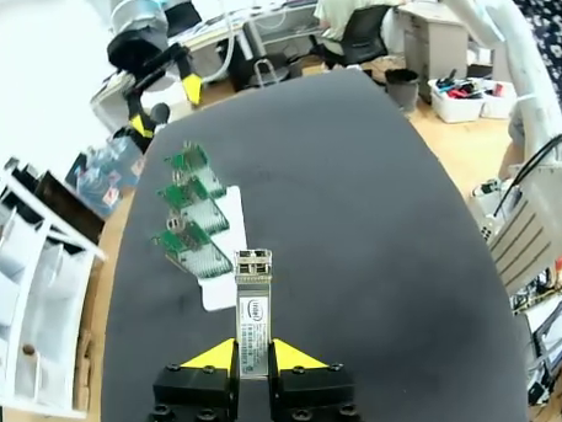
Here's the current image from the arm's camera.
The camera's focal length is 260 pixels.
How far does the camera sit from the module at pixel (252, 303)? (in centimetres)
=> About 9.7 cm
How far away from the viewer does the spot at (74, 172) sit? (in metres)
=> About 1.851 m
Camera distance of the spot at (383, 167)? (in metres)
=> About 0.442 m
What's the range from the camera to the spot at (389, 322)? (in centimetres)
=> About 28.4 cm
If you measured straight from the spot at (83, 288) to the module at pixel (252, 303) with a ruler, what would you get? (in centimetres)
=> About 175.2 cm
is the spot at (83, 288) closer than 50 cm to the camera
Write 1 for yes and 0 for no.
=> 0
